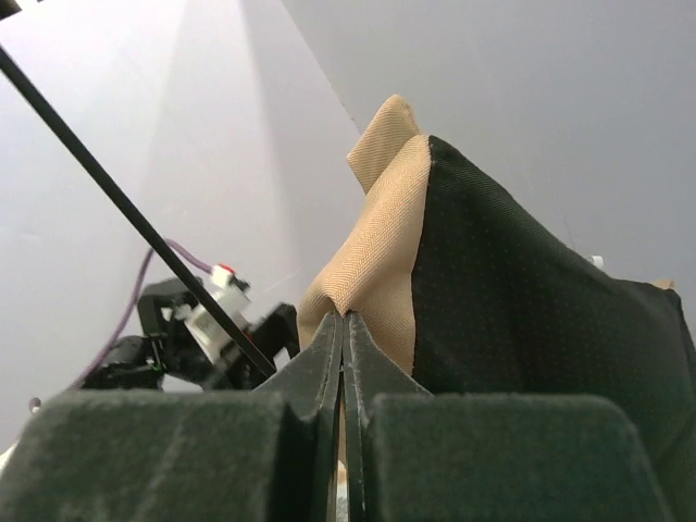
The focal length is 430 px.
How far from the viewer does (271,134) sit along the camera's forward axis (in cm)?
83.2

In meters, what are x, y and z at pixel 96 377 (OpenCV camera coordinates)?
(-0.268, 0.119, 0.449)

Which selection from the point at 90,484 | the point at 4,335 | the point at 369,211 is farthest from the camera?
the point at 4,335

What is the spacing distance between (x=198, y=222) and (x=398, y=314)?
0.727 m

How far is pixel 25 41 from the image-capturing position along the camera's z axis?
0.665m

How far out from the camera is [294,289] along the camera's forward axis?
909mm

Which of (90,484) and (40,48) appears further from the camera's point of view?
(40,48)

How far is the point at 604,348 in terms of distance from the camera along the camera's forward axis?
19.0cm

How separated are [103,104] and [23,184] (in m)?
0.183

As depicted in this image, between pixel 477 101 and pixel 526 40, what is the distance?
122mm

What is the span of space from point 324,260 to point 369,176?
2.432 feet

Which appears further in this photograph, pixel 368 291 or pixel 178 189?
pixel 178 189

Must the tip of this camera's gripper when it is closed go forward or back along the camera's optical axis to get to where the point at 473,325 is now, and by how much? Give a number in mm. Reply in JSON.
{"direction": "forward", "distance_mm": 25}

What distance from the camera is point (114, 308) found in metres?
0.758

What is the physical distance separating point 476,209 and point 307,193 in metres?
0.731

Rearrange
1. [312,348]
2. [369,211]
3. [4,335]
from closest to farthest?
[312,348]
[369,211]
[4,335]

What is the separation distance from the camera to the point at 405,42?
2.073 ft

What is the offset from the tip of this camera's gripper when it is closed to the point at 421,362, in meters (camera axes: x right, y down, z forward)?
(0.029, 0.017, 0.012)

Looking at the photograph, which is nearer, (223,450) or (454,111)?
(223,450)

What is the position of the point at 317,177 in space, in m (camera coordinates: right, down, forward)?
(-0.065, -0.182, 0.884)

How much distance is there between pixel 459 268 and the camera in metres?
0.172

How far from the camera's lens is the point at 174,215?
2.599ft

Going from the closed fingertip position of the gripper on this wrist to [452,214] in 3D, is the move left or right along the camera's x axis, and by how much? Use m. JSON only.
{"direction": "right", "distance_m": 0.043}

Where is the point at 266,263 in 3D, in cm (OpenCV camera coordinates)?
(-16.7, -0.4, 87.6)

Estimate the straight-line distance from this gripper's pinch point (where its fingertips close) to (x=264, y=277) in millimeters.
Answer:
750

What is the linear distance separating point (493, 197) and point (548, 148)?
43.7 cm

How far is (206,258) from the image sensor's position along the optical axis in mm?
827
